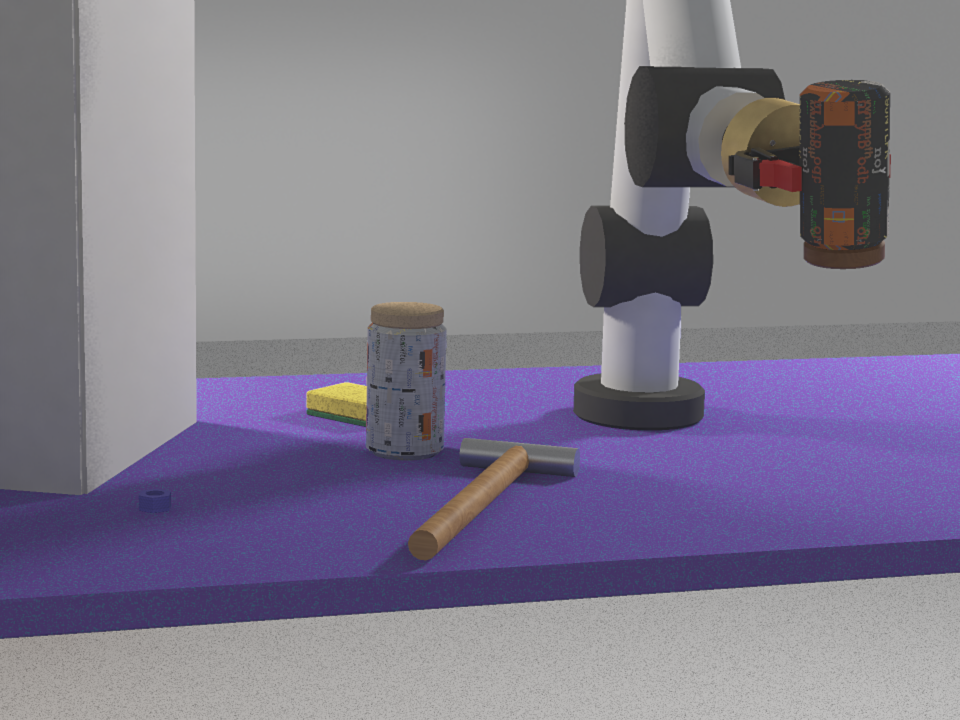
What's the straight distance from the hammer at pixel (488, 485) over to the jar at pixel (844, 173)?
around 0.42 meters
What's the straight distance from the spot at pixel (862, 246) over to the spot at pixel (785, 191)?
around 0.11 meters
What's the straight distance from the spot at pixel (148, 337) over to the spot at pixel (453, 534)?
around 0.42 meters
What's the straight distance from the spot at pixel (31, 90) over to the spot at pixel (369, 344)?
around 0.40 meters
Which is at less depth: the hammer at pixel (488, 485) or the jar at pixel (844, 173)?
the jar
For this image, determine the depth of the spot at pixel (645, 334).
around 1.89 meters
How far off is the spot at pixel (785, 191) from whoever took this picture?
around 1.48 meters
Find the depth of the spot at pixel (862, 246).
around 1.38 meters
